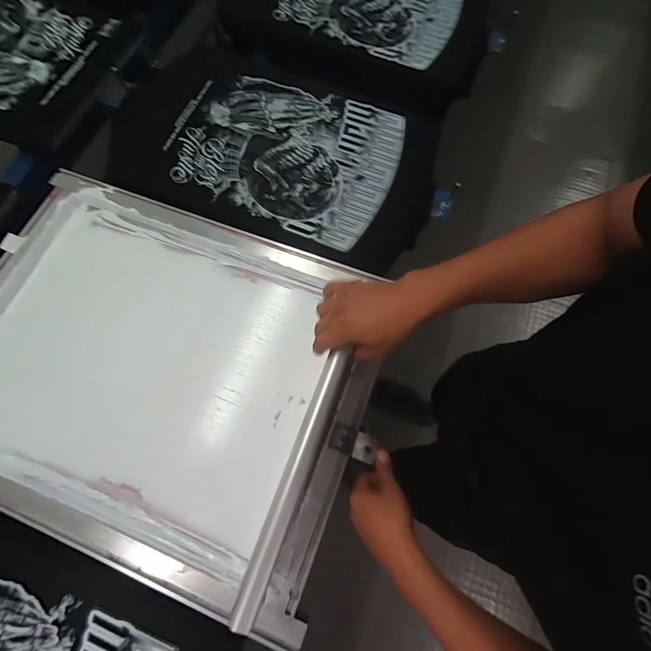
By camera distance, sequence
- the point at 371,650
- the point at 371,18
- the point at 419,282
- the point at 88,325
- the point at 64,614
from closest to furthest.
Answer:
the point at 419,282
the point at 64,614
the point at 88,325
the point at 371,18
the point at 371,650

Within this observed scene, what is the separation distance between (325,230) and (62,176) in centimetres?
51.0

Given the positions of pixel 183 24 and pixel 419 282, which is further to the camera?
pixel 183 24

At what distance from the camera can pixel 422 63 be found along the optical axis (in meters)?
0.759

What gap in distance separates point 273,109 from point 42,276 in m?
0.562

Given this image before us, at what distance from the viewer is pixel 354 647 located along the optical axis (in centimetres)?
123.7

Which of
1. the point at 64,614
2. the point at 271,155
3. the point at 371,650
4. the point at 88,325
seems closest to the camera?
the point at 64,614

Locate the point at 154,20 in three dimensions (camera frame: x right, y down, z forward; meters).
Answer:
(-0.458, -0.816, 0.877)

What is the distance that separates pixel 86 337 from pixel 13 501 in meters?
0.267

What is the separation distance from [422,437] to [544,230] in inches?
41.81

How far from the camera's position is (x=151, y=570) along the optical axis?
1.435ft

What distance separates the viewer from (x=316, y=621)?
4.138ft

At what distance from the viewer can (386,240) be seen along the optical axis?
1194mm

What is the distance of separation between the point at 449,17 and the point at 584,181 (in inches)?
55.89

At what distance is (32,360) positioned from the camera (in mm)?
566

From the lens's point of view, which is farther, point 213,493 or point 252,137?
point 252,137

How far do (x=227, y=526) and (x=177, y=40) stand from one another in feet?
3.731

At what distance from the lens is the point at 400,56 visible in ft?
2.525

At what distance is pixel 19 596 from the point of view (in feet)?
1.508

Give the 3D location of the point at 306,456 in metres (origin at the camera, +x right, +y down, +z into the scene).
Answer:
(-0.024, 0.166, 0.417)

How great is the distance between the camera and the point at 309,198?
657 millimetres

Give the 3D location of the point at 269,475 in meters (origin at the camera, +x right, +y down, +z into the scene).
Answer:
(-0.085, 0.226, 0.497)

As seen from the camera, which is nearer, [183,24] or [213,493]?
[213,493]
